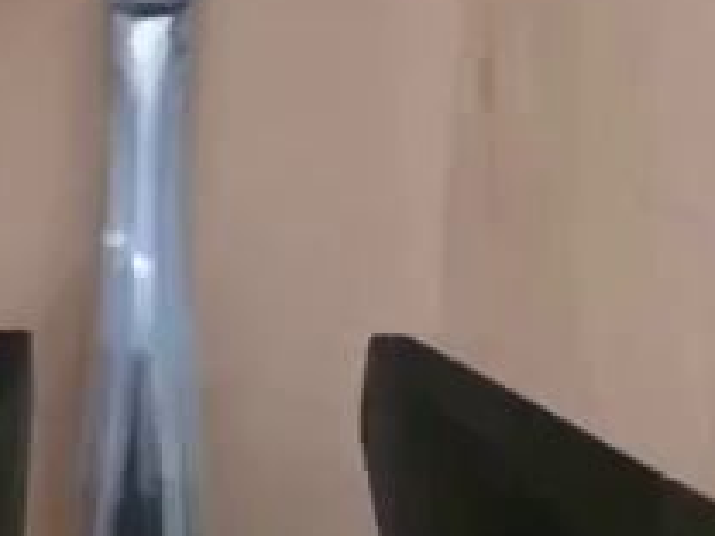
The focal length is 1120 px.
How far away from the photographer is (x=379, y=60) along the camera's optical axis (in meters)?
0.179

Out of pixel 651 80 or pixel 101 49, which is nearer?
pixel 101 49

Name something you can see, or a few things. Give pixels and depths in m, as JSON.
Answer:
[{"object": "table knife", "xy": [142, 218], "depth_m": 0.164}]

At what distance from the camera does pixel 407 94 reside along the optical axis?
7.06 inches

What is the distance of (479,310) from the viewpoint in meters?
0.178

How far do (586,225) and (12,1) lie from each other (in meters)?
0.096

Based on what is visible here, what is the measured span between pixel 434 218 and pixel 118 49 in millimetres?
55

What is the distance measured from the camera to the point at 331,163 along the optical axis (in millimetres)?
175

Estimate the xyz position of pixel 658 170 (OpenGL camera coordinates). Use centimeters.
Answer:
(4.6, 1.6, -18.9)

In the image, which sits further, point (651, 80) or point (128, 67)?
point (651, 80)

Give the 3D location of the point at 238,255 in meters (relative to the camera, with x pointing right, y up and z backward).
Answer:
(-0.018, 0.002, -0.169)

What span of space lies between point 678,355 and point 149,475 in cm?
8.3

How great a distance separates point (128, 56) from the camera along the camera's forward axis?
0.167 meters

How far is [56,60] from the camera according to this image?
0.542 ft

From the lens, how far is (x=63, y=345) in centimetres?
16.0

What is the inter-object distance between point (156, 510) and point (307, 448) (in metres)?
0.024

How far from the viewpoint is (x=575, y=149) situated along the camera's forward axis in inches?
7.32
